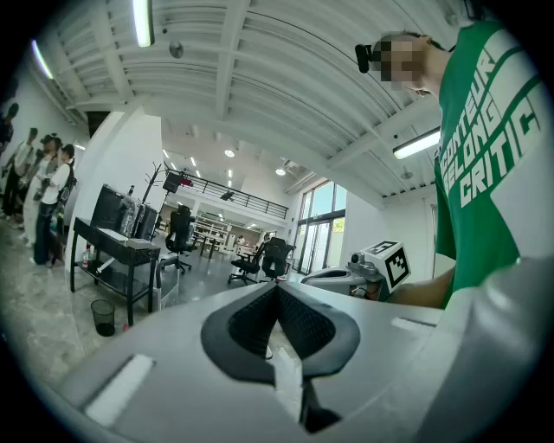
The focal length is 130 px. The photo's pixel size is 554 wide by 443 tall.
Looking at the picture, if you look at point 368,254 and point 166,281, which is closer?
point 368,254

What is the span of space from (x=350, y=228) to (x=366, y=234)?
0.593 metres

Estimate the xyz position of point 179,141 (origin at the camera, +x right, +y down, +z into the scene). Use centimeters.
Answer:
(-505.5, -405.6, 553.0)

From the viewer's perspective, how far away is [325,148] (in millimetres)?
1915

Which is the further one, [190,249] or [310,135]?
[190,249]

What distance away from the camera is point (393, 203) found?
8.071 feet

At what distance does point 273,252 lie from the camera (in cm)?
255.2

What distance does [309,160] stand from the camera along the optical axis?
2.026 metres

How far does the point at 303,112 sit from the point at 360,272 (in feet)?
6.294

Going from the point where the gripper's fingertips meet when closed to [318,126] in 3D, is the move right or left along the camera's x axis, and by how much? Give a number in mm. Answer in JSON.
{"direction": "right", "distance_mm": 603}

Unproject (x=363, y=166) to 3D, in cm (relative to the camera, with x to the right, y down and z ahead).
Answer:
(161.6, -91.3, 200.6)

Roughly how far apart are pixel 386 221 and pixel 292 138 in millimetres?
2823

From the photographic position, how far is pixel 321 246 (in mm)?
5001

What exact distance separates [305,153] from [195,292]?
8.851 feet

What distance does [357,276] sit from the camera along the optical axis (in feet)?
0.656

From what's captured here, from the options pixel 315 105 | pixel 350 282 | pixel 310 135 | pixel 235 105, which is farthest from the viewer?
pixel 310 135

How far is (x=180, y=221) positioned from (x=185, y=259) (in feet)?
5.065

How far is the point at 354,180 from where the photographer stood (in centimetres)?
232.9

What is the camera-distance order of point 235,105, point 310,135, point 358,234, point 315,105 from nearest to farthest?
1. point 315,105
2. point 235,105
3. point 310,135
4. point 358,234

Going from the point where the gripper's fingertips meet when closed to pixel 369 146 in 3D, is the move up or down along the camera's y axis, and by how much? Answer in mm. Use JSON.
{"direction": "up", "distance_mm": 976}

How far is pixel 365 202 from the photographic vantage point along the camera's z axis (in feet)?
10.713

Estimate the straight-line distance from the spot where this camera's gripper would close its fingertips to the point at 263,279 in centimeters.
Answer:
327.3

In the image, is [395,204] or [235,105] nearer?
[235,105]

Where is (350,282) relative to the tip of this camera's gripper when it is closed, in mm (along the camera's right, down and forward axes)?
(119, 56, 78)

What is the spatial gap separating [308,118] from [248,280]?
323.2cm

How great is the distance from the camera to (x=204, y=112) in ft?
4.765

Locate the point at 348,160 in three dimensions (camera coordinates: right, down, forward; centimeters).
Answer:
(112.1, -85.9, 173.9)
